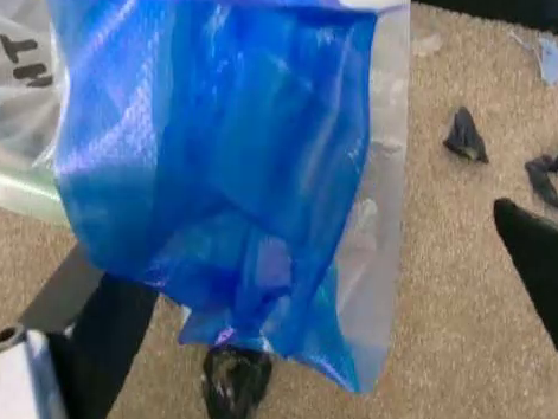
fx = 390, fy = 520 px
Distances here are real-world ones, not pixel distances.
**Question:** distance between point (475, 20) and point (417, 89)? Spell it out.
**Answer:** five inches

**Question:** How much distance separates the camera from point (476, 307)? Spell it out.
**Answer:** fourteen inches

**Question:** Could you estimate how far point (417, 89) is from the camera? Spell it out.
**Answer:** eighteen inches

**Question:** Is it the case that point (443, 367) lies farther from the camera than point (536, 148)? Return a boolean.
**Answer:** false

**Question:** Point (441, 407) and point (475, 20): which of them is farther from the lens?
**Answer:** point (475, 20)

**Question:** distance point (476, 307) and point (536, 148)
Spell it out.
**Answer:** seven inches

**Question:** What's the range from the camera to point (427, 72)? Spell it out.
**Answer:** nineteen inches

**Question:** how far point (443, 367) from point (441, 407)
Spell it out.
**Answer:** one inch

